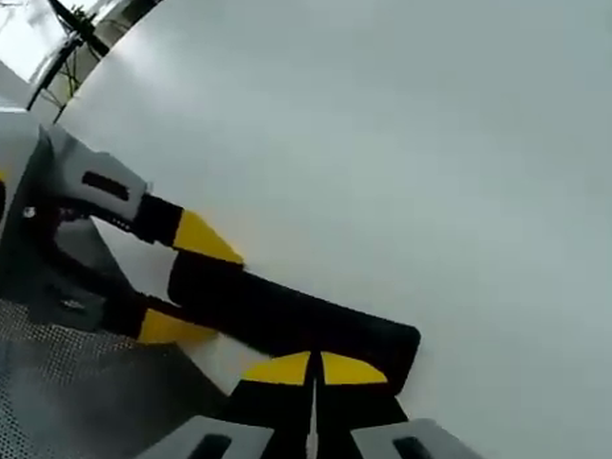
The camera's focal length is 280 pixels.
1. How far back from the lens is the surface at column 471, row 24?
The surface at column 471, row 24 sits about 17.4 cm away.
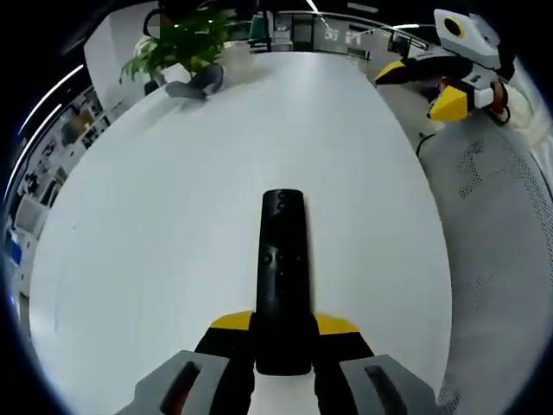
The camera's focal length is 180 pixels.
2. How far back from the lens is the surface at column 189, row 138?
The surface at column 189, row 138 sits about 25.6 cm away.
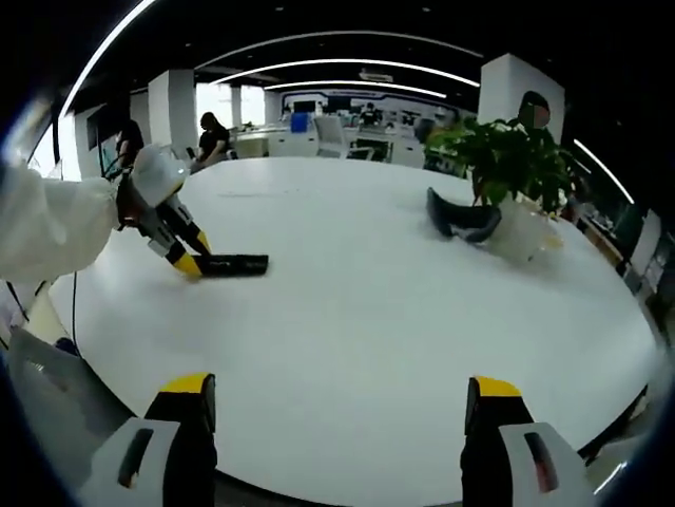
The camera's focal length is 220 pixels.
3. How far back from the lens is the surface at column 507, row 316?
The surface at column 507, row 316 sits about 25.9 cm away.
